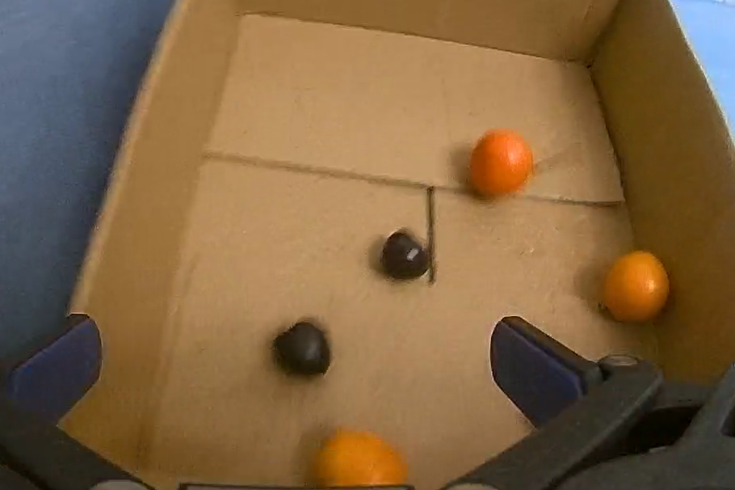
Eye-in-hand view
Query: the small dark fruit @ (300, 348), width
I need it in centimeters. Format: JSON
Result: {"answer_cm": 2.6}
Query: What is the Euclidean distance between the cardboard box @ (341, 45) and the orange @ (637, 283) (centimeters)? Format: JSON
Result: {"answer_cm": 24.7}
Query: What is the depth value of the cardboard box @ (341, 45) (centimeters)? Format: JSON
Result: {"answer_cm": 40.8}
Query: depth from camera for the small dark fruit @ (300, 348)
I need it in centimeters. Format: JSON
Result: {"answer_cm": 26.4}
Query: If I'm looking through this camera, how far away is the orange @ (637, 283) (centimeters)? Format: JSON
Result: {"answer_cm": 27.6}
